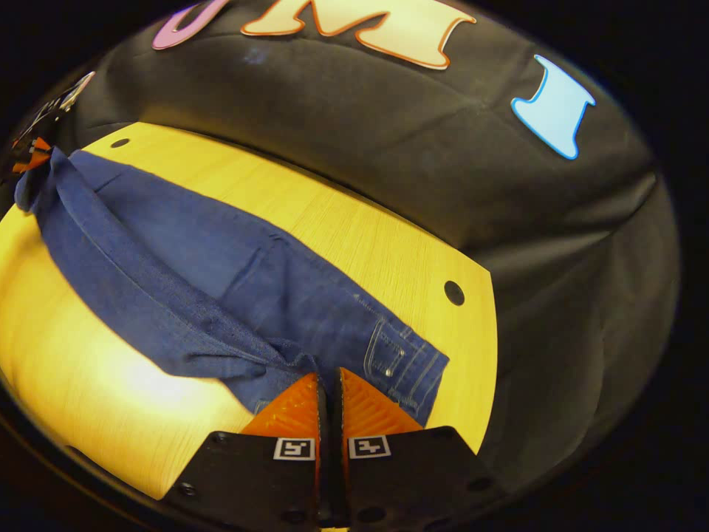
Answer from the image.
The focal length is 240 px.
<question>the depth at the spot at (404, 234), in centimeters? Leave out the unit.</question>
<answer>42.2</answer>
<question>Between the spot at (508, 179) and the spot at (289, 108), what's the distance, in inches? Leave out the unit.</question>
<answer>15.8</answer>
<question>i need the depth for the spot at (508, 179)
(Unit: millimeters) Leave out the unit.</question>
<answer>329</answer>
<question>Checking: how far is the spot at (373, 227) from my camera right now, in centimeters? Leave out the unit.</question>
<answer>39.2</answer>
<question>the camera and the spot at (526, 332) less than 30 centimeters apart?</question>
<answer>no</answer>
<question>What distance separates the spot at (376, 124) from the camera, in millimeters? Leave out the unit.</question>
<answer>309</answer>
